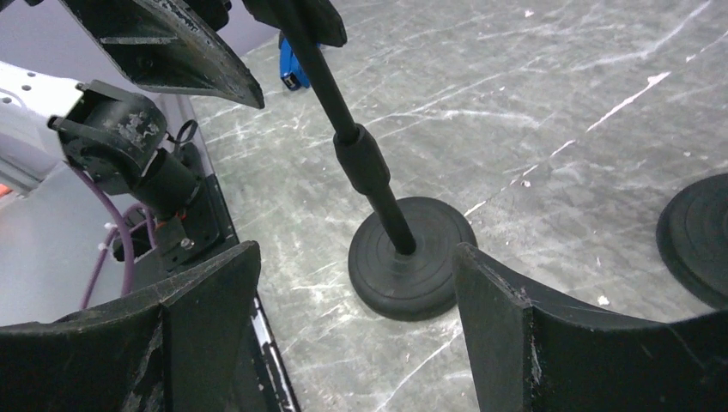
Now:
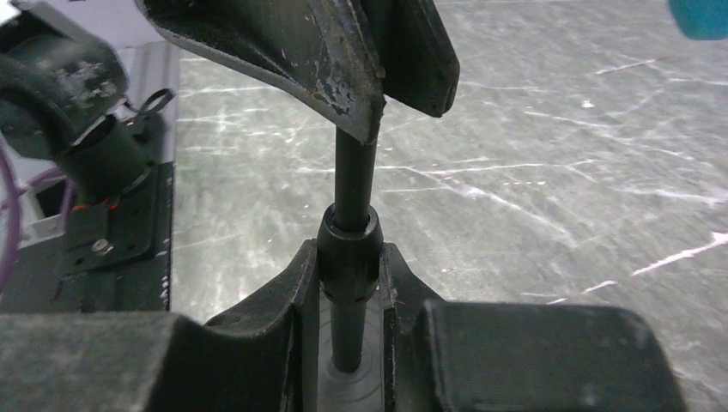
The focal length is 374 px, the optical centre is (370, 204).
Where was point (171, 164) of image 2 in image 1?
[213, 175]
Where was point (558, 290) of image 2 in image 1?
[531, 161]
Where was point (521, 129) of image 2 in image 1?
[477, 53]
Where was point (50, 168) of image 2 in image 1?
[127, 208]
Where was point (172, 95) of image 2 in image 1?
[196, 124]
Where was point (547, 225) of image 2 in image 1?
[512, 118]
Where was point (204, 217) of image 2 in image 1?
[251, 202]
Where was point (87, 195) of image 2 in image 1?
[163, 214]
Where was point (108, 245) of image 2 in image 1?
[190, 241]
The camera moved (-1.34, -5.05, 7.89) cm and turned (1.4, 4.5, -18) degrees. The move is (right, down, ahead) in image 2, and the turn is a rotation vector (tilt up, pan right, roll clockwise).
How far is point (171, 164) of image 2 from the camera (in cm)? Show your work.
Match in image 1: (213, 175)
Lens distortion: small
Without the rotation = (213, 175) rotated by (-1.4, -4.5, 18) degrees = (194, 130)
Shift in y = 130 - 164 = -34 px
Pixels from centre = 130 - 204 = -74 px
Depth = (focal length × move down - pixels from centre × move ahead) / shift = (374 × (-5.05) - (-74) × 7.89) / (-34) = (-1888.7 - (-583.86)) / (-34) = -1304.84 / (-34) = 38.4 cm
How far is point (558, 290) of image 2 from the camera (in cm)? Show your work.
Match in image 1: (531, 161)
Lens distortion: small
Without the rotation = (531, 161) rotated by (-1.4, -4.5, 18) degrees = (501, 217)
Shift in y = 217 - 290 = -73 px
Pixels from centre = 217 - 204 = 13 px
Depth = (focal length × move down - pixels from centre × move ahead) / shift = (374 × (-5.05) - 13 × 7.89) / (-73) = (-1888.7 - 102.57) / (-73) = -1991.27 / (-73) = 27.3 cm
